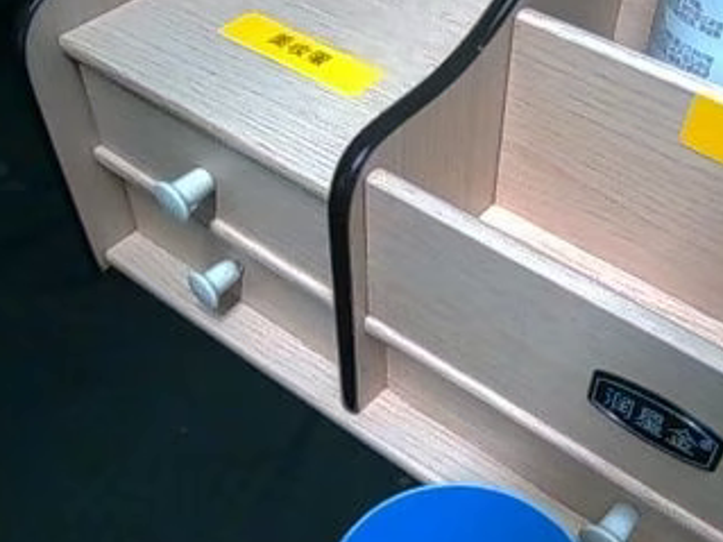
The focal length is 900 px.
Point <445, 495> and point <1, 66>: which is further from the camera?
point <1, 66>
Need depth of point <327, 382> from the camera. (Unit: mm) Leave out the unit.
264
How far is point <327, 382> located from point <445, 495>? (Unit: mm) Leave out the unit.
110
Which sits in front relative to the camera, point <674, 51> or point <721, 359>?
point <721, 359>
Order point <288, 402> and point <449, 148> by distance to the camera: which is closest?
point <449, 148>
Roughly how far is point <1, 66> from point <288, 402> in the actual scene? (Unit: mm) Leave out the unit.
226
